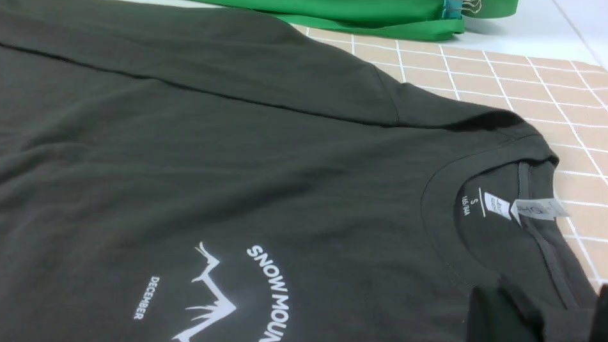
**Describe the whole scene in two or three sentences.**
A dark grey T-shirt with a white mountain design and lettering is spread out over a surface with a beige and white grid pattern. Green fabric lies along the top of the view, beside a white area. Dark, blurry shapes that look like gripper fingers show at the bottom right.

**How far apart, point to point, are the white neck label at <538, 209> and point <392, 137> in mm?**
approximately 118 mm

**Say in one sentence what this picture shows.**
A dark grey printed shirt is laid out on a grid-patterned surface, with something green behind it.

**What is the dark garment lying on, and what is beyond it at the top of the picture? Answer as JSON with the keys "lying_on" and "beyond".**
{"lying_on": "a beige surface with a white grid pattern", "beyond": "green fabric"}

